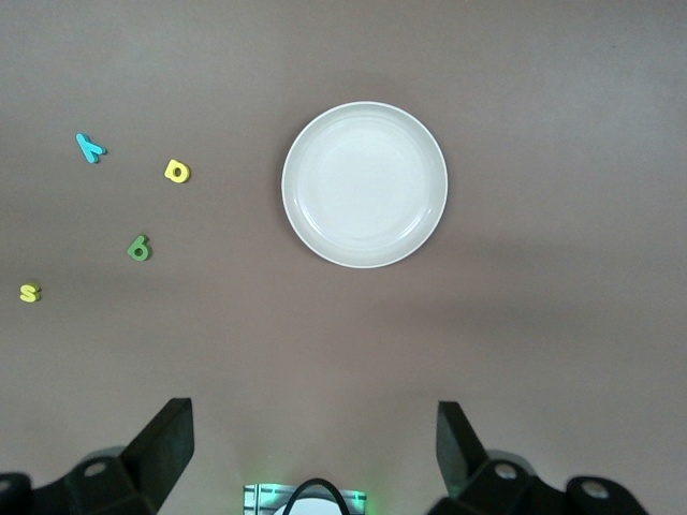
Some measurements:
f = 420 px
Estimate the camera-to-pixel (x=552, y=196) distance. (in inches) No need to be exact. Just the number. 21
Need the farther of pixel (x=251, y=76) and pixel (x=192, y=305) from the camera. pixel (x=192, y=305)
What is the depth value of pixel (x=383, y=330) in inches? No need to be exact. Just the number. 23
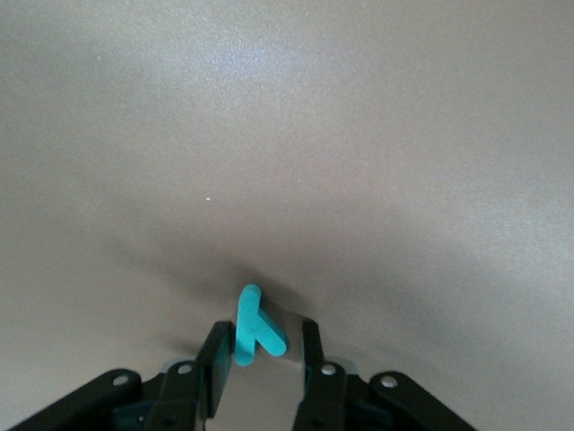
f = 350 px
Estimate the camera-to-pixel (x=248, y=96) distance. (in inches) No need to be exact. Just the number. 5
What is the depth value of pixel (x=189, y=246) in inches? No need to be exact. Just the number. 6
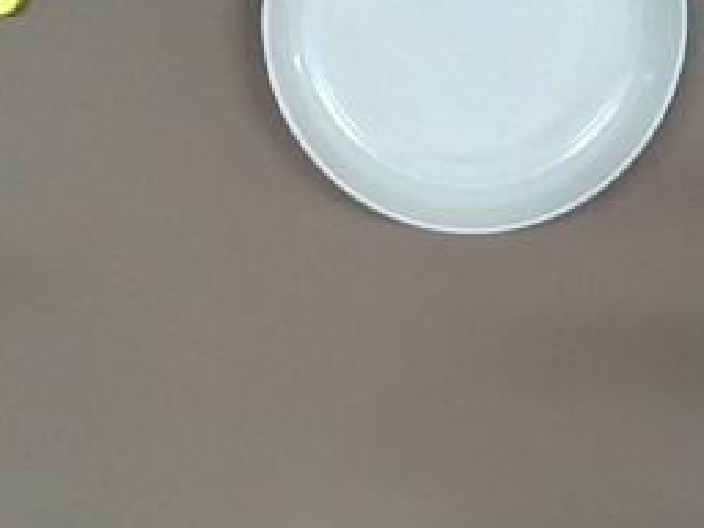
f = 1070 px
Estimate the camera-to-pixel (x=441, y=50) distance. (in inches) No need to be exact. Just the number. 20
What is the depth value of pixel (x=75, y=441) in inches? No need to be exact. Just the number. 24
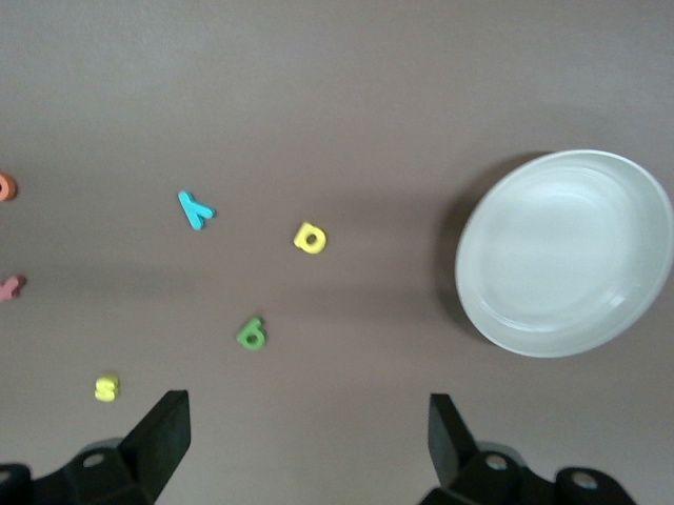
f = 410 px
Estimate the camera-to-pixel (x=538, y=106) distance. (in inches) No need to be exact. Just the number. 14
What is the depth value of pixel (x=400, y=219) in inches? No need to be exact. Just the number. 15
